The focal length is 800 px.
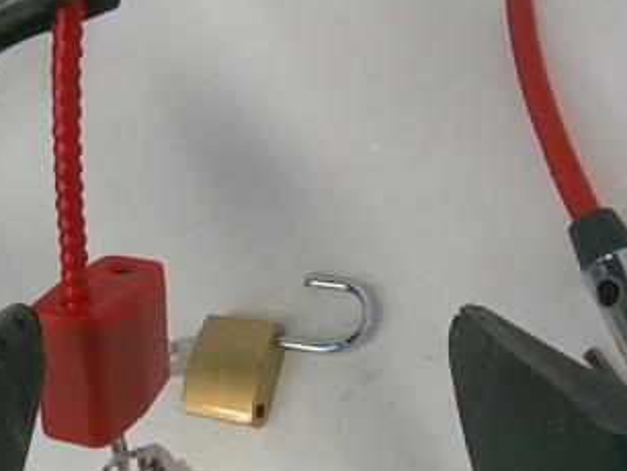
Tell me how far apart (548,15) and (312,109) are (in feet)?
0.412

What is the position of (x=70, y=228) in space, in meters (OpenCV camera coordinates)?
(-0.048, -0.001, 0.153)

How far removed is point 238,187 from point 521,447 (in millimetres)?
324

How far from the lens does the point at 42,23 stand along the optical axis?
0.463 ft

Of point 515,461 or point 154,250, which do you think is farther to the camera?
point 154,250

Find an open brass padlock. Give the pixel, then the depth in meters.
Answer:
[236, 367], 0.359 meters

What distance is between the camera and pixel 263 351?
1.175ft

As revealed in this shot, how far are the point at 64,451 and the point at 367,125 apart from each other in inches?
8.95

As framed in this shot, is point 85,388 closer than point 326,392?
Yes

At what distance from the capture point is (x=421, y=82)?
1.331 ft

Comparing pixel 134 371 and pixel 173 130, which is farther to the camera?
pixel 173 130

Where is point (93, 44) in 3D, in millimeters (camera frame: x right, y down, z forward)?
(-151, -132, 536)

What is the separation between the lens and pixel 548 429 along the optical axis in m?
0.105

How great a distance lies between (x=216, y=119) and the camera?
0.454m

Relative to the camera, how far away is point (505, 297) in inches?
13.41

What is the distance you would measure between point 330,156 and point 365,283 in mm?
75

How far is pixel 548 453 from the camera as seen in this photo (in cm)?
10.5

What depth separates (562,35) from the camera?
38.3cm
